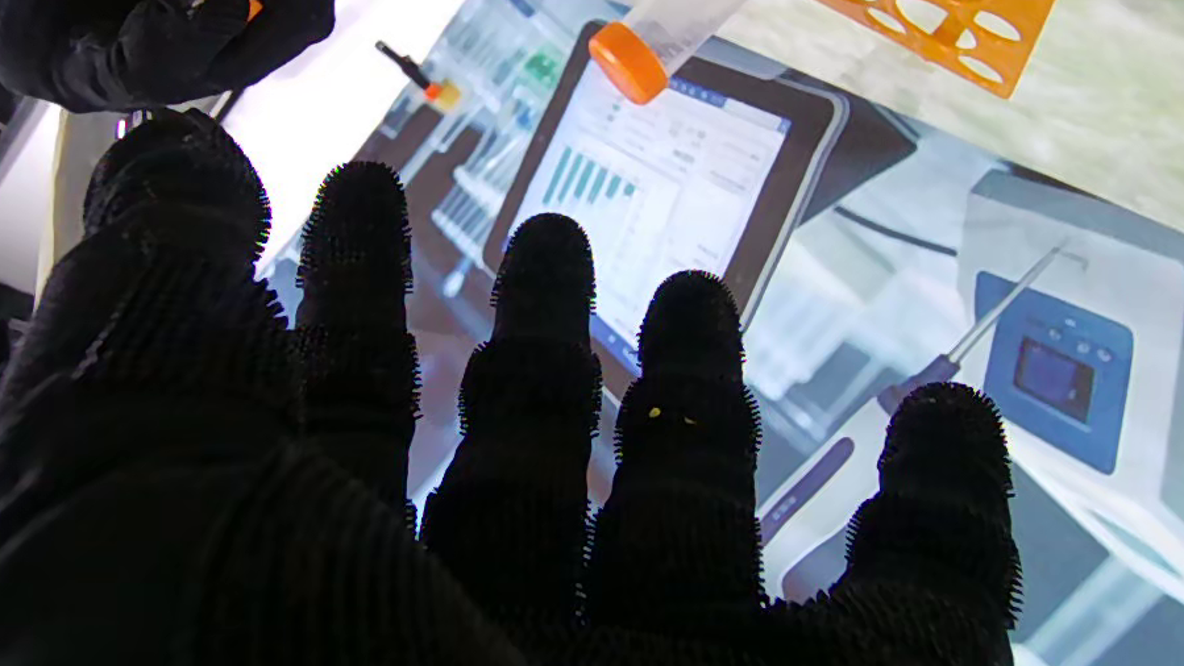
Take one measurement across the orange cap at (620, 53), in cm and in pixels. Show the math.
Real span ≈ 3.3 cm
Opposite edges: (600, 31), (658, 94)
Span in pixels = √((658 - 600)² + (94 - 31)²) = 86 px
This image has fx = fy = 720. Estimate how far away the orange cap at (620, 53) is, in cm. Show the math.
Depth = focal length × real span / span in pixels = 720 × 3.3 / 86 = 27.6 cm
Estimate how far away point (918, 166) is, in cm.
64.8
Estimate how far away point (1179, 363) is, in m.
0.478
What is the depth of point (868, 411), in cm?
58.4
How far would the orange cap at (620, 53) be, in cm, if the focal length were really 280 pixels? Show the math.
Depth = focal length × real span / span in pixels = 280 × 3.3 / 86 = 10.7 cm
